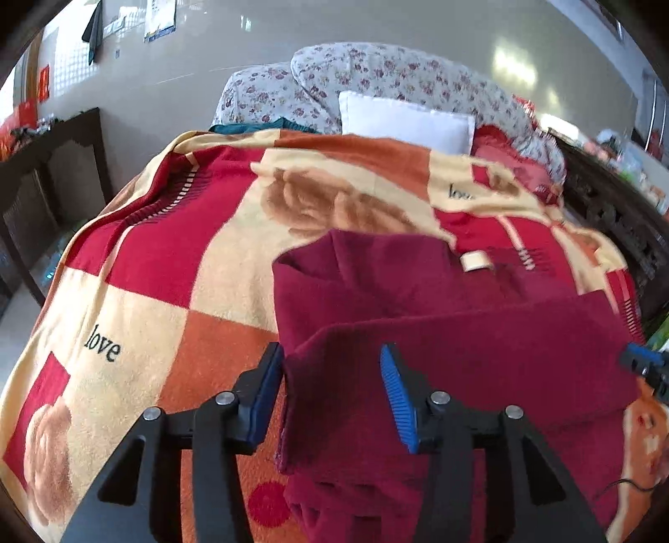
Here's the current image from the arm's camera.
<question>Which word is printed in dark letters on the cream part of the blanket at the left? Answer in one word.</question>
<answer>love</answer>
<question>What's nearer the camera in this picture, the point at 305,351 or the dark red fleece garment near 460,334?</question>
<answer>The point at 305,351</answer>
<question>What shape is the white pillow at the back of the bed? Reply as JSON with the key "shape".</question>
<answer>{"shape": "rectangular"}</answer>
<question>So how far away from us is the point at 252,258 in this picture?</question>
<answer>18.9 cm</answer>
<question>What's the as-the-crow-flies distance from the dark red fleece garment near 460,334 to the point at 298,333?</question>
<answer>10.4 cm</answer>
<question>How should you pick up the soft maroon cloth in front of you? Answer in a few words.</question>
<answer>Pinch a fold and lift gently</answer>
